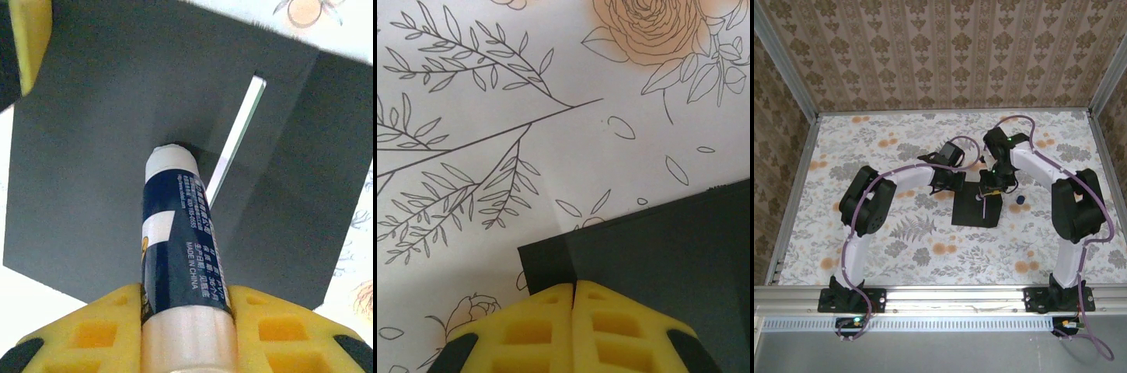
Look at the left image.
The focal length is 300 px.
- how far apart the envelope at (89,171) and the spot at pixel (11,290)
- About 12.0 cm
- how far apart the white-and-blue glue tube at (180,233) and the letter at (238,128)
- About 6.0 cm
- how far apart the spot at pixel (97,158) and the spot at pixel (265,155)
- About 8.1 cm
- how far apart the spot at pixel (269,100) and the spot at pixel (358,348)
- About 9.2 cm
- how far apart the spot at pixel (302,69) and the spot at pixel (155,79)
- About 5.9 cm
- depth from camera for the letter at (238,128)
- About 12.9 cm
